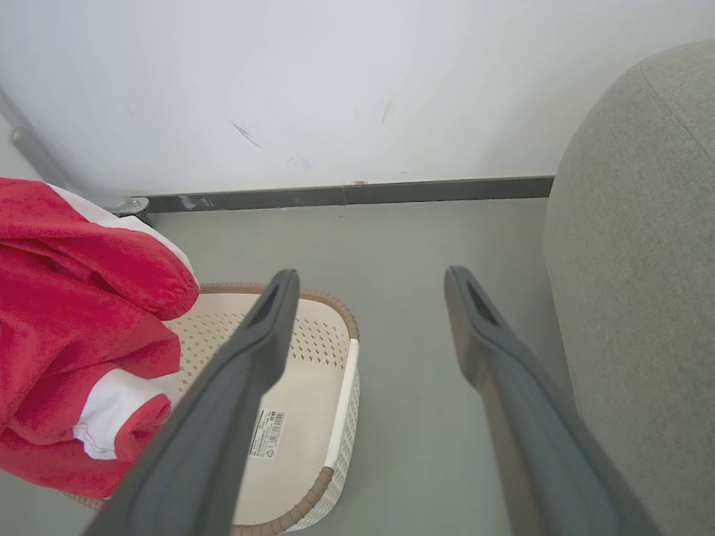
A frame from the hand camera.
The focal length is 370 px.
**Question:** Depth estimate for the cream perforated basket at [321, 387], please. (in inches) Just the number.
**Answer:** 19.0

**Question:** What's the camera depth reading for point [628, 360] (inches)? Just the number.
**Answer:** 9.0

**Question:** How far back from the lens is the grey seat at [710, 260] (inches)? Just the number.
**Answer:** 7.1

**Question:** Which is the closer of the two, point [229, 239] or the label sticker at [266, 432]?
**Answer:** label sticker at [266, 432]

